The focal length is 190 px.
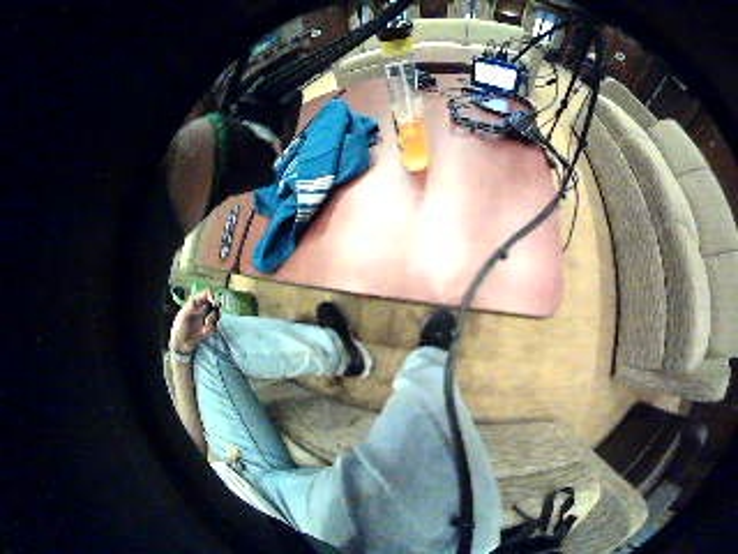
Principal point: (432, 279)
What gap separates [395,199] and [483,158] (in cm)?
17.4

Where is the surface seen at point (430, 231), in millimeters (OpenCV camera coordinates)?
(-4, -65, 256)

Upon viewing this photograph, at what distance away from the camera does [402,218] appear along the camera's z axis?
0.844ft

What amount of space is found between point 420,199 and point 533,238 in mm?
180

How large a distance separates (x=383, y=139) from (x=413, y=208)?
0.599 feet

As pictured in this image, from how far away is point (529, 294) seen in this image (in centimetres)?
23.8

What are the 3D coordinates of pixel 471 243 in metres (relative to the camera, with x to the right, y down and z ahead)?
(0.053, -0.049, 0.252)

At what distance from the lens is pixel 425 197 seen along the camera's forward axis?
26.3 cm

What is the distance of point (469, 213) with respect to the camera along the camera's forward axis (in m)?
0.259

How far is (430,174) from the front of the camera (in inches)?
10.65

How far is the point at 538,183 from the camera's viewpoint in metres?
0.277

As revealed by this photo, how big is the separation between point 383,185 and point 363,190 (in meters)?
0.035

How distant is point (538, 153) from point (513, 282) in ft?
0.973

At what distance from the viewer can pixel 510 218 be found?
0.260 meters

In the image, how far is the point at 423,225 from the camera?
0.258 meters

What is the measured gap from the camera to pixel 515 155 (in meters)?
0.288

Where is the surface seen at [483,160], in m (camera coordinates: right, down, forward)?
(0.088, -0.208, 0.281)

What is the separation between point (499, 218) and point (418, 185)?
0.131 m
